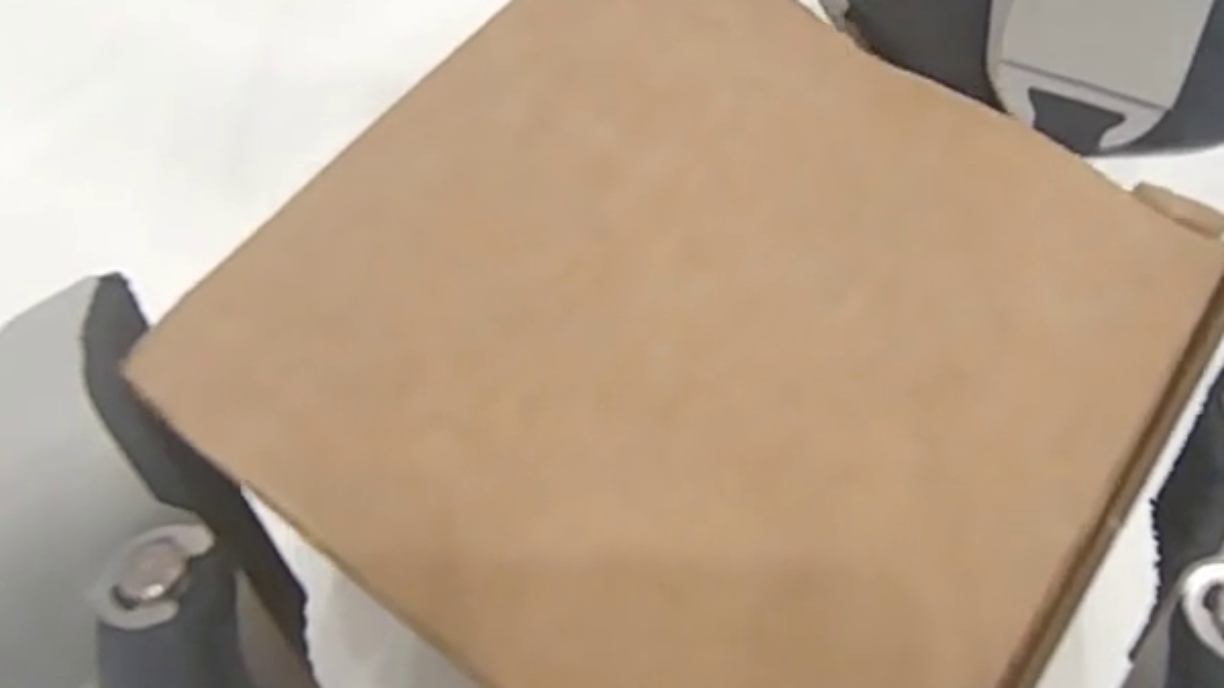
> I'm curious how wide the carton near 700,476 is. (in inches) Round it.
I'd say 3 in.
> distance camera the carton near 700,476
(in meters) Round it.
About 0.09 m from the camera.
